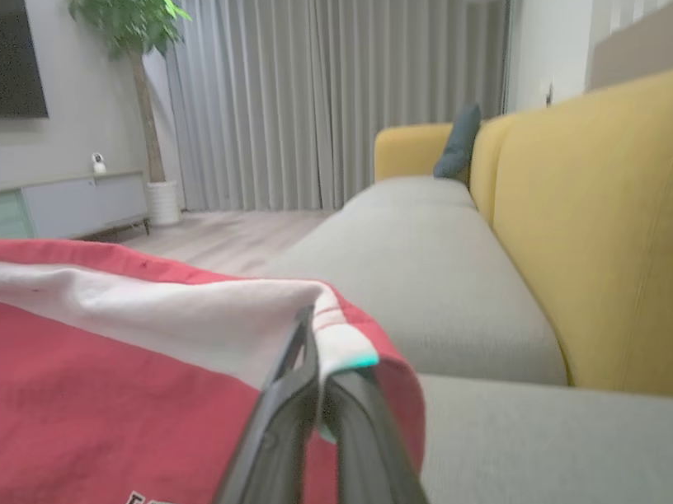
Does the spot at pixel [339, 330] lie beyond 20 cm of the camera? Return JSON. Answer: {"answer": false}
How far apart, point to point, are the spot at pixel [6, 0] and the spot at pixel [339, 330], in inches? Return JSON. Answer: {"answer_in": 130.2}
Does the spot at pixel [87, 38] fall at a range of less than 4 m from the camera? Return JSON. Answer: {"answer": true}
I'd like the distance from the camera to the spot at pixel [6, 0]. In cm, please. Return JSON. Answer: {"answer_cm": 232.1}
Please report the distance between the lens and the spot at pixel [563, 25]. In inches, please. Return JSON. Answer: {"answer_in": 73.4}
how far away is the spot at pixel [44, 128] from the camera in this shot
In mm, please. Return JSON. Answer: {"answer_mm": 2654}
